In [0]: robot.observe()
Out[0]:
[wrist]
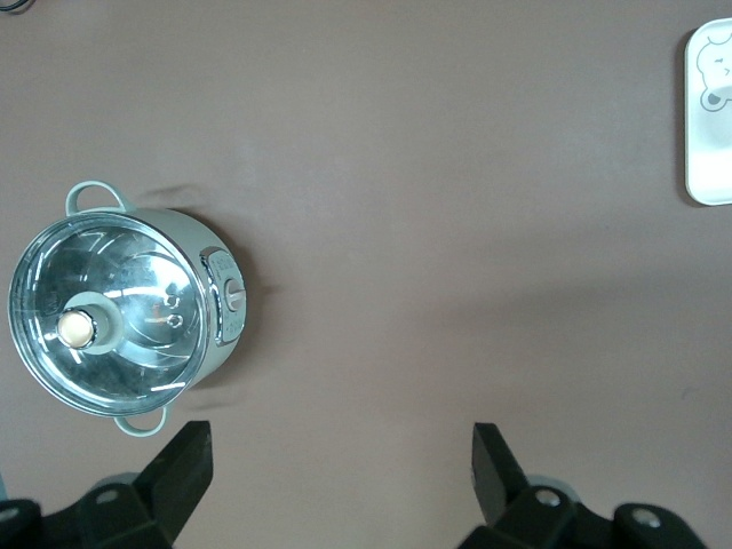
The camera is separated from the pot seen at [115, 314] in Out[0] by 19 inches.
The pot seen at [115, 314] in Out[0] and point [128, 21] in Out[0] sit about 16 inches from each other.
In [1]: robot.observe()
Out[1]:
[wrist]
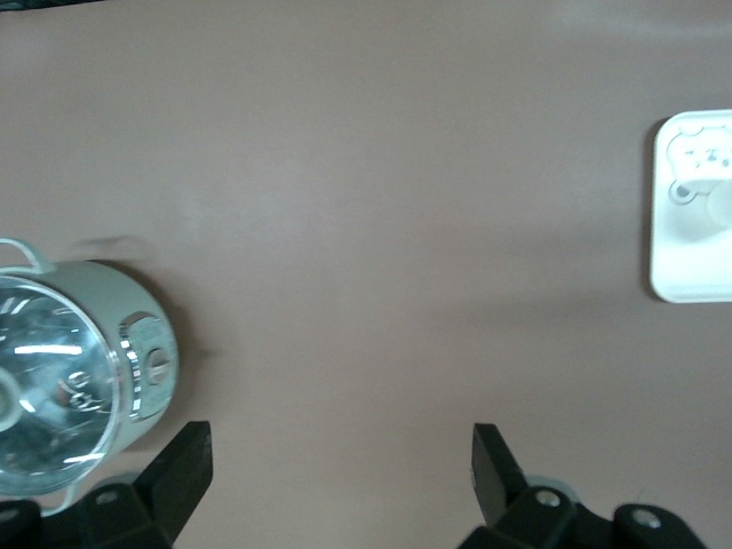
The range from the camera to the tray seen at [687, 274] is 21 inches.
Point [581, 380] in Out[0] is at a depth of 24 inches.
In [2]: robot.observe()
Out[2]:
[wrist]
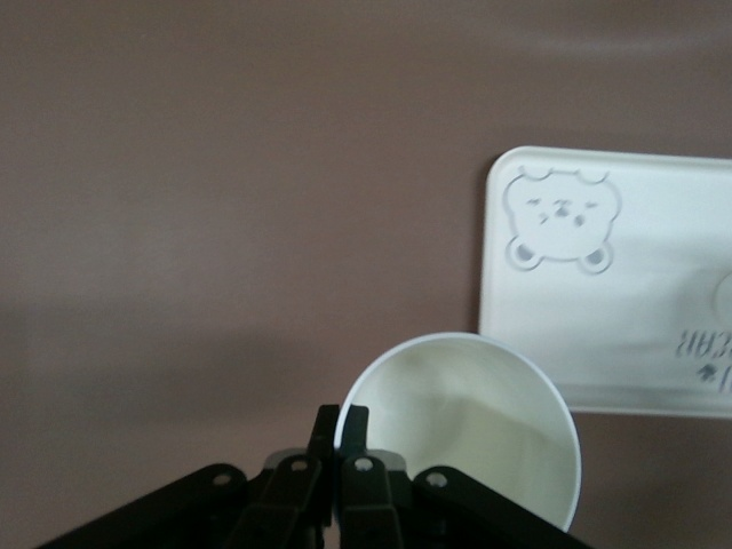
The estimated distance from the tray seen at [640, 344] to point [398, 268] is 9 inches.
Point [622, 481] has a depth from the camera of 15 inches.
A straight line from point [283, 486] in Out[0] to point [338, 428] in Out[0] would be 5 inches long.
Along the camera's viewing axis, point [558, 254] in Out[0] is 23 inches out.
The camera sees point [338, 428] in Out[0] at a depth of 26 inches.
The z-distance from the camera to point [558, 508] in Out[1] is 4 inches.
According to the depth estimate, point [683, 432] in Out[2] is 15 inches from the camera.
